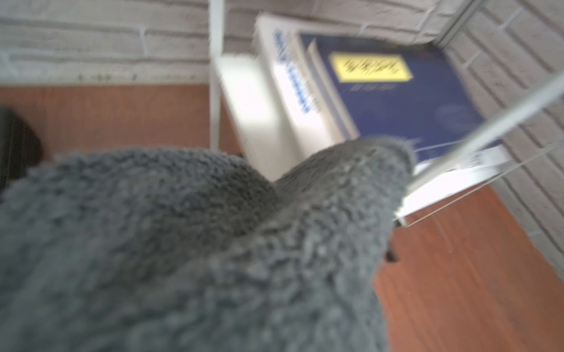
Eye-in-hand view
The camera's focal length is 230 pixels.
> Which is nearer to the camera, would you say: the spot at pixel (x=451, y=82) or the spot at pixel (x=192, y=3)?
spot at pixel (x=451, y=82)
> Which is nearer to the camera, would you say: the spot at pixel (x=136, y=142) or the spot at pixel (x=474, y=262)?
spot at pixel (x=136, y=142)
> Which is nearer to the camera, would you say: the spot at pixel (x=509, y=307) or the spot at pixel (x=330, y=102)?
spot at pixel (x=330, y=102)
